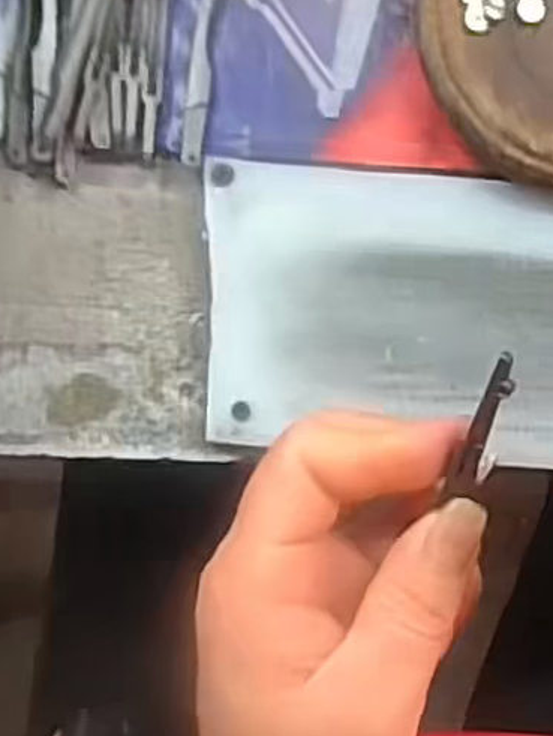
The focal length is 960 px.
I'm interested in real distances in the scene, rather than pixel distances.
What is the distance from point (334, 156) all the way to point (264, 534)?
0.524ft

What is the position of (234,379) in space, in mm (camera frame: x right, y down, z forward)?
(-12, 5, 324)

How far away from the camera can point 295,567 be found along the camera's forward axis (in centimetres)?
22.4

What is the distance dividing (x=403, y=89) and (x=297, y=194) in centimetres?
5.1

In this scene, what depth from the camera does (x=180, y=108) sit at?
1.128 feet

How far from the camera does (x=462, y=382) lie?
1.053 feet

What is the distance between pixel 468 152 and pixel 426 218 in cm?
2.5

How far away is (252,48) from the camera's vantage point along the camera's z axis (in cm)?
34.8

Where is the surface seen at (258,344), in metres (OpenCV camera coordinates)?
(-0.005, -0.006, 0.325)

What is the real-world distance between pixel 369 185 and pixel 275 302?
51mm

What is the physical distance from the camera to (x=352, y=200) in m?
0.334

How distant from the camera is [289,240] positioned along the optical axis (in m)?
0.331

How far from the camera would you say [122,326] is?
0.338 m

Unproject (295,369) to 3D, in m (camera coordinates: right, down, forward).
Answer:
(0.007, 0.002, 0.323)

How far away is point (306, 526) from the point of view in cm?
22.5

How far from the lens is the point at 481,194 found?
332 mm

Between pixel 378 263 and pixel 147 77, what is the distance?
9.4 centimetres

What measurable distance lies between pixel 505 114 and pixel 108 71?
12.8cm
